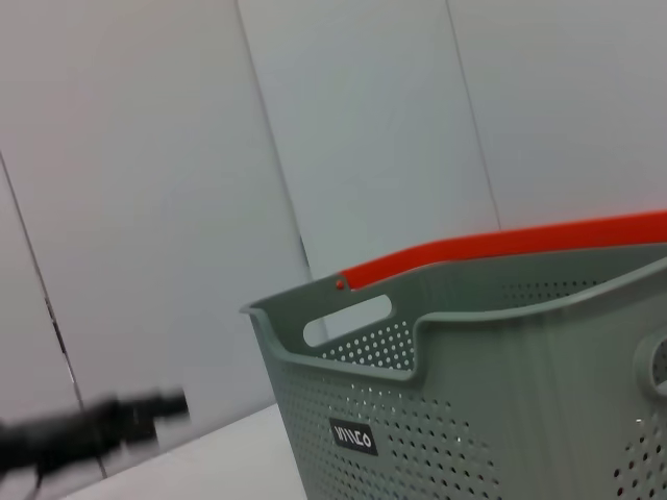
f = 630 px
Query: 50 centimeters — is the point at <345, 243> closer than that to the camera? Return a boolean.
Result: false
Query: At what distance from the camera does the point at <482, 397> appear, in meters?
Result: roughly 0.326 meters
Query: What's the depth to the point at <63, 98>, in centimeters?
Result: roughly 84.6 centimeters
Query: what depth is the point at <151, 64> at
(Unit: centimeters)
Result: roughly 89.4 centimeters
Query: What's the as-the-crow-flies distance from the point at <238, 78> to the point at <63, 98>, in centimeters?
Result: roughly 24.4 centimeters
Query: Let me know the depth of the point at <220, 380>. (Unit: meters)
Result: roughly 0.925 meters
